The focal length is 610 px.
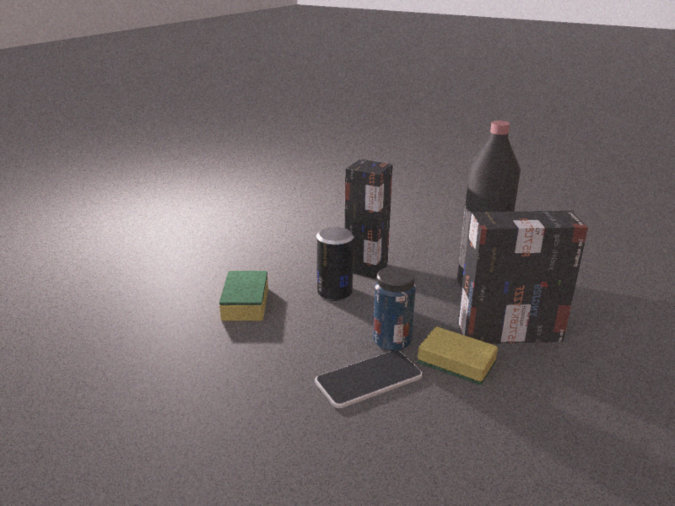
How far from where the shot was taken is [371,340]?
100.8 cm

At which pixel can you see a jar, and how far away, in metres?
[394,308], 0.939 metres

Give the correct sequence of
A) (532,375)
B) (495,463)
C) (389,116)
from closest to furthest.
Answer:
(495,463), (532,375), (389,116)

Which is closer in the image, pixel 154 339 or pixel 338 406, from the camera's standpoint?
pixel 338 406

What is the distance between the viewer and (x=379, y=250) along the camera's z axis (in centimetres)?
117.4

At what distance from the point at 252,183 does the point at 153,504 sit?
104.4 cm

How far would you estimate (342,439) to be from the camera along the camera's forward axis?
0.809 meters

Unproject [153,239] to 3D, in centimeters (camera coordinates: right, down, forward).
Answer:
(-40.1, -3.0, 133.8)

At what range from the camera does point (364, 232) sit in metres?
1.154

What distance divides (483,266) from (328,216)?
1.916 feet

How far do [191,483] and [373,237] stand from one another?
0.567 meters

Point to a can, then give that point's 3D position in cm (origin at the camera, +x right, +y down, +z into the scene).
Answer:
(335, 263), at (-0.4, 1.9, 107.6)

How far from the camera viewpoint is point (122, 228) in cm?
138.3

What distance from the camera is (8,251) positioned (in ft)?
4.200

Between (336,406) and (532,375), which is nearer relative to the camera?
(336,406)

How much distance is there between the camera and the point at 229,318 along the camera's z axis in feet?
3.450

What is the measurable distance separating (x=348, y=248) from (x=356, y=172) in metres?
0.143

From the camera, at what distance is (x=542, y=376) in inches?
36.53

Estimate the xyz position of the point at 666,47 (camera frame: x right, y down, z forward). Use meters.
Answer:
(2.001, -1.251, 3.724)
